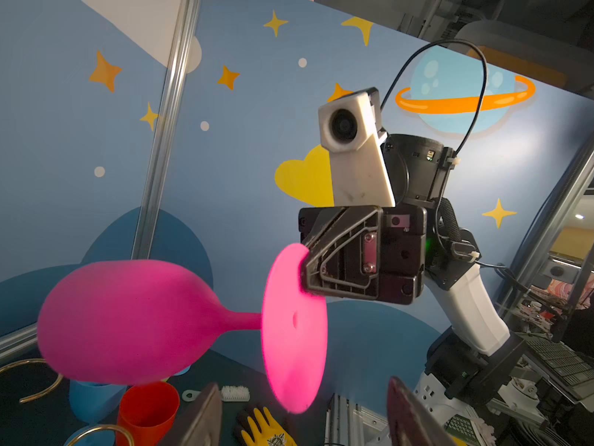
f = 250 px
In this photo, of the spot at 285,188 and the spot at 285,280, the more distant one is the spot at 285,188.
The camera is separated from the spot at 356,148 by 179 millimetres.
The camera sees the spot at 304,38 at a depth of 670 millimetres.
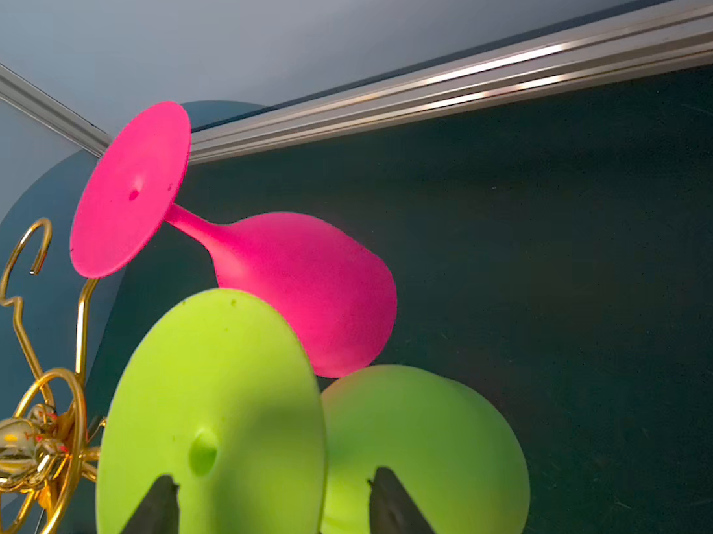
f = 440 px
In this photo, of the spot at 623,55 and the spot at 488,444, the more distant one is the spot at 623,55.
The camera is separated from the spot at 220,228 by 206 millimetres.
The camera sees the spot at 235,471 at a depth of 96 millimetres.
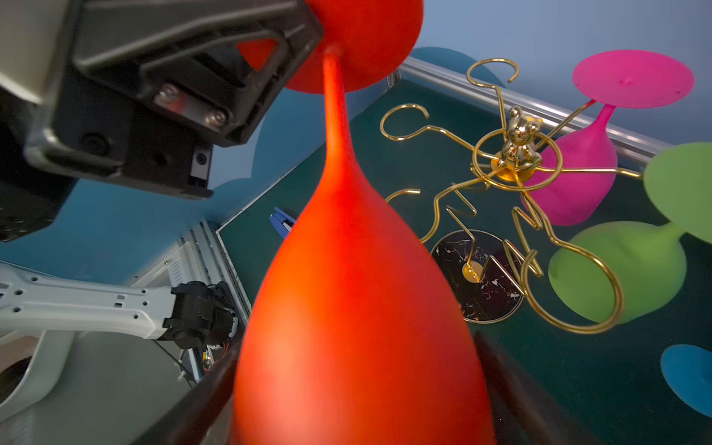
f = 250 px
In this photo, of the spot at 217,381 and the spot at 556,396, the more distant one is the spot at 556,396.
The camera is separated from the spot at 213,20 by 77 millimetres.
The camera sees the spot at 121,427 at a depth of 473 millimetres.
